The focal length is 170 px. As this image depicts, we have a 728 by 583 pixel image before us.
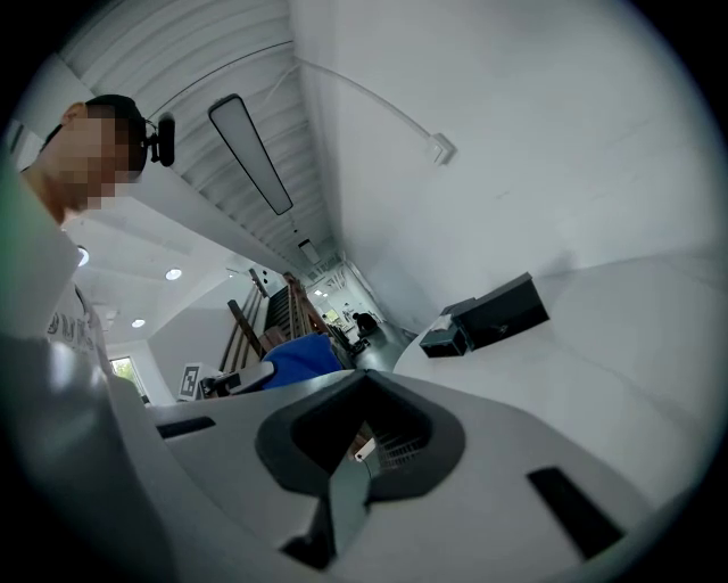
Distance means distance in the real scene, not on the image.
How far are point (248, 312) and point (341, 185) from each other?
367.2 cm

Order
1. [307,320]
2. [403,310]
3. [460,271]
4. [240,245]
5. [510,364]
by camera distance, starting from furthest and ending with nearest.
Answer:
[307,320]
[403,310]
[240,245]
[460,271]
[510,364]

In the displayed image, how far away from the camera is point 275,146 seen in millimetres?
1151

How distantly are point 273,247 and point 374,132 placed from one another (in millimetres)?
2487

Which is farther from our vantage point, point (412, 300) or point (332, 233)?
point (332, 233)

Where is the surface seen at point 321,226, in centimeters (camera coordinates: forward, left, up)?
(299.6, 79.9, 114.9)

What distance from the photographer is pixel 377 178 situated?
0.95 m

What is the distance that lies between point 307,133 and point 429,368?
6.462ft

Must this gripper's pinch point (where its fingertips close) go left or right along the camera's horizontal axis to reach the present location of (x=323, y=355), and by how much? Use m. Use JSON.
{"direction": "left", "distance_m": 0.067}

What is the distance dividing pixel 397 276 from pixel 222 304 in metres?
3.51

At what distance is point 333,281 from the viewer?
14.734 feet

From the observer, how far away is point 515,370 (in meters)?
0.29

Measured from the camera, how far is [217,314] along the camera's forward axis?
2644mm

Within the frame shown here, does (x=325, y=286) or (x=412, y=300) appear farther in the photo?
(x=325, y=286)

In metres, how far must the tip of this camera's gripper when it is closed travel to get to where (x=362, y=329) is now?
4.70

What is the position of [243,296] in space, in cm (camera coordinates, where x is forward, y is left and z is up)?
(389.1, 310.4, -19.9)

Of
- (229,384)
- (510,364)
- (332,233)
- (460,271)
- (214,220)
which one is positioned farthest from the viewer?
(332,233)

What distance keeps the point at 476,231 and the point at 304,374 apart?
2.455 feet

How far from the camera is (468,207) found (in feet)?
1.87

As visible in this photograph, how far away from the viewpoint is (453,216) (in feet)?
2.19

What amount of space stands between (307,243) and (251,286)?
3354mm

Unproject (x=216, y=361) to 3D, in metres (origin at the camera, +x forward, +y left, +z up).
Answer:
(1.973, 2.197, -1.077)

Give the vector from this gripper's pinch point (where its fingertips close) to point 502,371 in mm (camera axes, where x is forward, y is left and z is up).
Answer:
(209, -326, -140)

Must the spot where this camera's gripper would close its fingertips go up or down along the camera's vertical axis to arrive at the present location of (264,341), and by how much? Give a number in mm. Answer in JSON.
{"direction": "down", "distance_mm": 354}

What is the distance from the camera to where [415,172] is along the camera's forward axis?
674mm

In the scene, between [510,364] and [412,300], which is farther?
[412,300]

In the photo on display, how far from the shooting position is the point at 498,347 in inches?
15.00
